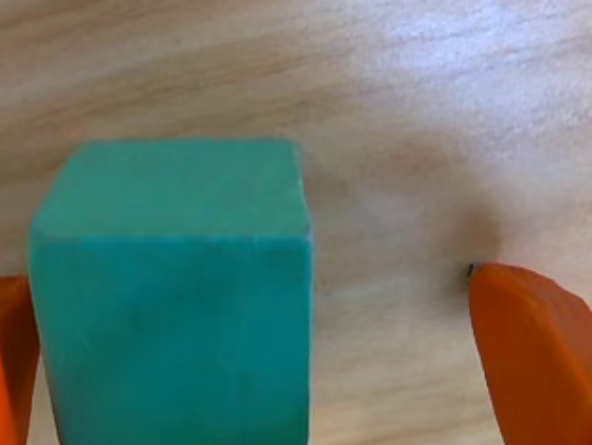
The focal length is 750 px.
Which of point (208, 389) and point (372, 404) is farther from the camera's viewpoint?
point (372, 404)

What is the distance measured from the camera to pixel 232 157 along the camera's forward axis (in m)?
0.13

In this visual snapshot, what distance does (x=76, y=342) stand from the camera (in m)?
0.10

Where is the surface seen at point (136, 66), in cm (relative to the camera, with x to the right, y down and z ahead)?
(-2.8, -2.7, 12.9)

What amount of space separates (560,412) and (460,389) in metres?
0.06

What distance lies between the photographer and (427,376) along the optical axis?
0.16m

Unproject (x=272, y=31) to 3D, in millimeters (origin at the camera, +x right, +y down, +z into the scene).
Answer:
(-4, -33, 129)

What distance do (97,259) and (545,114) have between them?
8.5 cm

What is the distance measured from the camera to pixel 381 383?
0.16 m

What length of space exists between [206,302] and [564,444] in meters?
0.06

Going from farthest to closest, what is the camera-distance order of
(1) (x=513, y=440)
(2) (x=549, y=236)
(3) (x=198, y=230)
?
(2) (x=549, y=236) → (1) (x=513, y=440) → (3) (x=198, y=230)

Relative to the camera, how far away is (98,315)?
10.3 cm

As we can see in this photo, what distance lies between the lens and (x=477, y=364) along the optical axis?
162mm

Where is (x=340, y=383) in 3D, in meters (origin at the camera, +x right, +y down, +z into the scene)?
(0.009, 0.035, 0.162)

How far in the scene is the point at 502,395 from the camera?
0.13 metres

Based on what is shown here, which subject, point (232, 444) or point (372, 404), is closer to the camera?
point (232, 444)

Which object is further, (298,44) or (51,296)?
(298,44)

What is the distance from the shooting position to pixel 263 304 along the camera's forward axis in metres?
0.10

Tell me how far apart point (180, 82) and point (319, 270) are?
4.6 cm

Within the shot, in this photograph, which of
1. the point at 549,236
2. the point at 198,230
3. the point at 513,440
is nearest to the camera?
the point at 198,230

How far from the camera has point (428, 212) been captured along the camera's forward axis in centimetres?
14.5

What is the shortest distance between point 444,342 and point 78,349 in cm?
8.2

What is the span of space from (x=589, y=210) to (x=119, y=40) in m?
0.09
